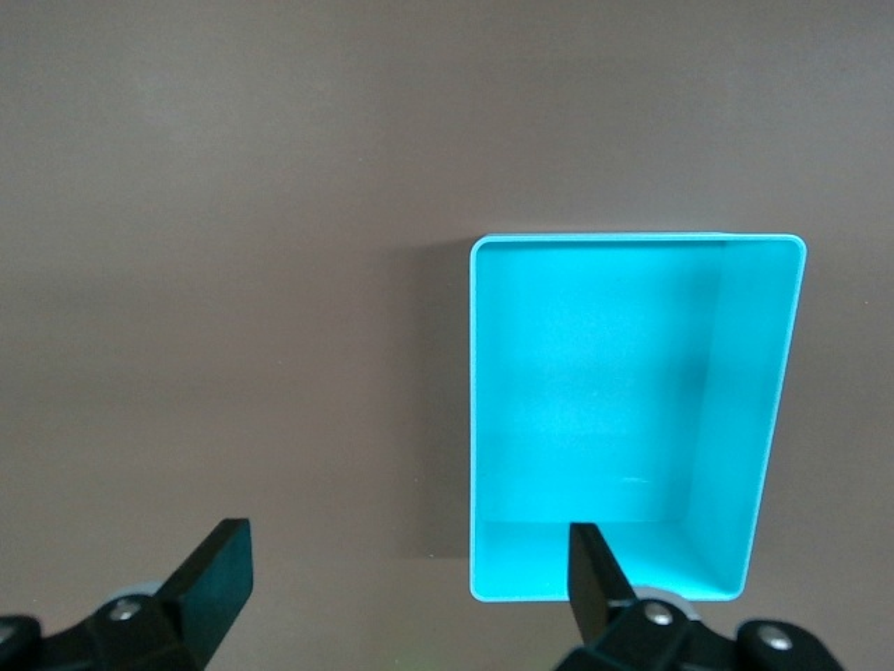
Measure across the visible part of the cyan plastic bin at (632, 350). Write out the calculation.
Actual size ≈ 26.1 cm
Edge pixels: (471, 417), (774, 417)
Apparent size = 774 - 471 = 303 px
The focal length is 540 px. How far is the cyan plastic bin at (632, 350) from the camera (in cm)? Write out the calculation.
Distance from the camera = focal length * actual size / apparent size = 540 * 26.1 / 303 = 46.5 cm
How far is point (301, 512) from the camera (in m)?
0.566
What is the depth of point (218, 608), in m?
0.128
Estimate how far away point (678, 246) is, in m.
0.488
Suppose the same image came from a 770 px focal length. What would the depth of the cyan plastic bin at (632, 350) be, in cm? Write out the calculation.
Distance from the camera = focal length * actual size / apparent size = 770 * 26.1 / 303 = 66.3 cm
